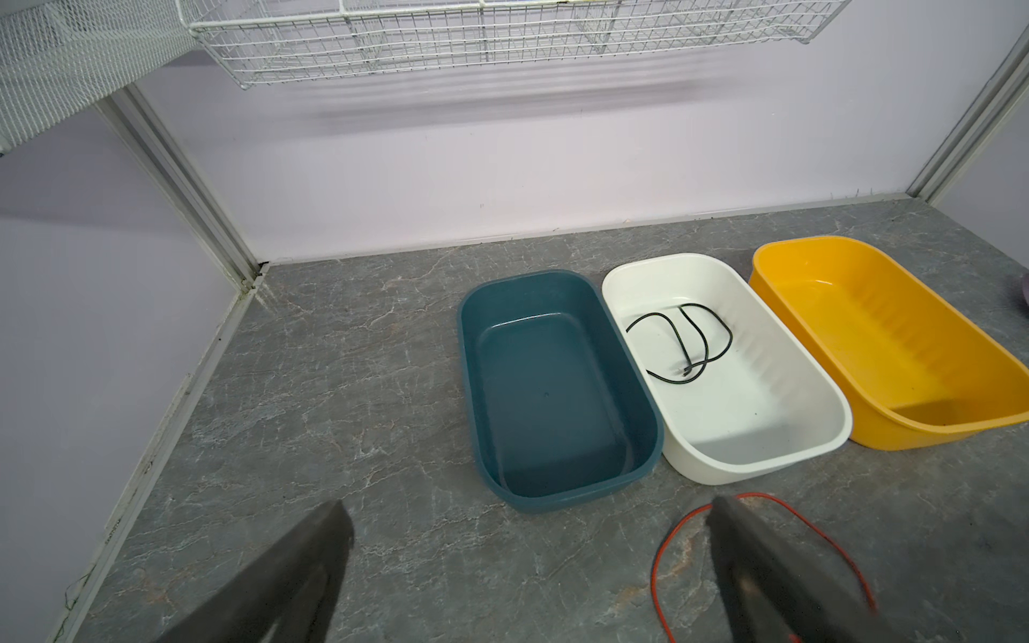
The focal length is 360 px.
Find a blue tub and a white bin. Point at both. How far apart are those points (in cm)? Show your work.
Blue tub: pixel (566, 423), depth ~ 38.1 cm
White bin: pixel (762, 413), depth ~ 37.8 cm
Difference across the image ~ 20.5 cm
Depth difference = 38.1 - 37.8 = 0.3 cm
Distance = sqrt(difference across the image**2 + depth difference**2) = sqrt(20.5**2 + 0.3**2) = 20.5 cm
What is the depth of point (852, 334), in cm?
44.2
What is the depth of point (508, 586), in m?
0.296
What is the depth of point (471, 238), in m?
0.623
